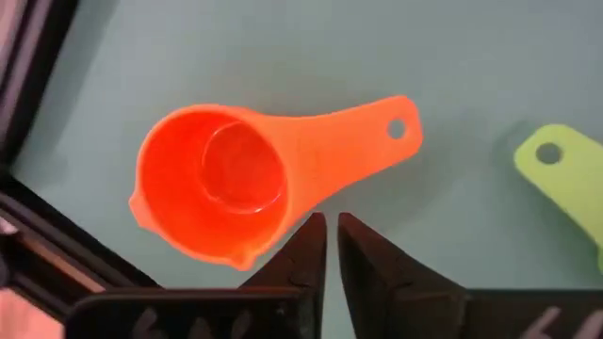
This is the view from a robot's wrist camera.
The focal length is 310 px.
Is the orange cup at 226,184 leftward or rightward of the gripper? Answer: Confirmed: left.
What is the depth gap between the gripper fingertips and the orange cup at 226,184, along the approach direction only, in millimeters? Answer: Roughly 72 mm.
